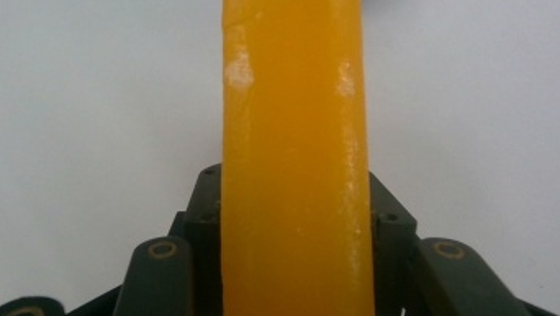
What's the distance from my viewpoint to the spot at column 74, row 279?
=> Roughly 18 cm from the viewpoint.
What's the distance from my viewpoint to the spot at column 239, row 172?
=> Roughly 7 cm from the viewpoint.
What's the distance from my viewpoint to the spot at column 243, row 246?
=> Roughly 7 cm from the viewpoint.
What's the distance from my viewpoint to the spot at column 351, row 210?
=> Roughly 7 cm from the viewpoint.
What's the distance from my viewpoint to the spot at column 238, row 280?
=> Roughly 7 cm from the viewpoint.
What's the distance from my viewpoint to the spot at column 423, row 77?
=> Roughly 22 cm from the viewpoint.
